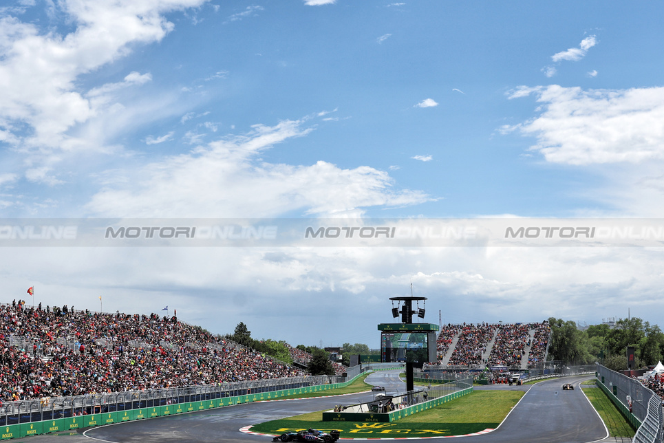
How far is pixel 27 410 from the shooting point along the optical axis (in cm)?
3782

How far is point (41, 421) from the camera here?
128 feet

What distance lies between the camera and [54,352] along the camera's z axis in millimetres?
49093

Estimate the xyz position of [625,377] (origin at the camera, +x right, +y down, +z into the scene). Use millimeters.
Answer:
(20623, 10998, 47166)

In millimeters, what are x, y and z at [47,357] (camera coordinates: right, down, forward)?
(-21514, 10300, 47994)

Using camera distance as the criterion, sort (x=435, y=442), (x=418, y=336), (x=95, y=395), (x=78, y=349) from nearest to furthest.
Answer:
(x=435, y=442) < (x=95, y=395) < (x=78, y=349) < (x=418, y=336)

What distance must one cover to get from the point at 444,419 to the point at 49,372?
29.5 metres

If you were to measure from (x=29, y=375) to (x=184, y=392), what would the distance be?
14.2 meters

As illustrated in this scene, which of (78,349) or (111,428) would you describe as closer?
(111,428)

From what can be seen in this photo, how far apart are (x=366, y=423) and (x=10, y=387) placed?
24.6 m

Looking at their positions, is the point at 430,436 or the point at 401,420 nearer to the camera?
the point at 430,436

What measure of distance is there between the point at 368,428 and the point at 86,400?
1935cm

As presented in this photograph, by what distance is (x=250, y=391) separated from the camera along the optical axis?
66.6 m

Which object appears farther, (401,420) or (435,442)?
(401,420)

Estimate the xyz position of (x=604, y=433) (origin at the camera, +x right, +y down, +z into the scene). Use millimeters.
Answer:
(16329, 12738, 40129)

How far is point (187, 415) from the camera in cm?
5185

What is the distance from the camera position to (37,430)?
3844 centimetres

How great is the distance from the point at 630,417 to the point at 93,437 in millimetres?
34287

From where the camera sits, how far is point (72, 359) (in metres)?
50.1

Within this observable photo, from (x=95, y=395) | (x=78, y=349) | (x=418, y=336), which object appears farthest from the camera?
(x=418, y=336)

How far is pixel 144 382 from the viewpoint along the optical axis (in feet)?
182

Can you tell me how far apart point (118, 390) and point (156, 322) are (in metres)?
20.0

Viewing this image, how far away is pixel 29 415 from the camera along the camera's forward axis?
37973 millimetres
